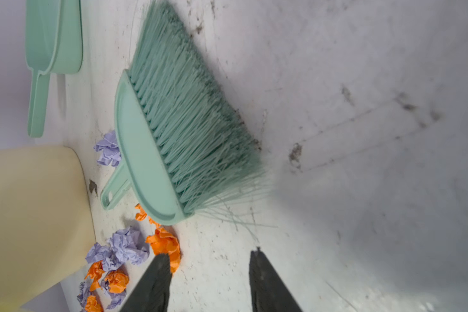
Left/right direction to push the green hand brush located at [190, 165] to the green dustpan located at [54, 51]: left.
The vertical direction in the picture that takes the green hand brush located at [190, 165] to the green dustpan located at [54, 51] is up.
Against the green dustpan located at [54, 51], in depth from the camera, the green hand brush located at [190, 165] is closer.
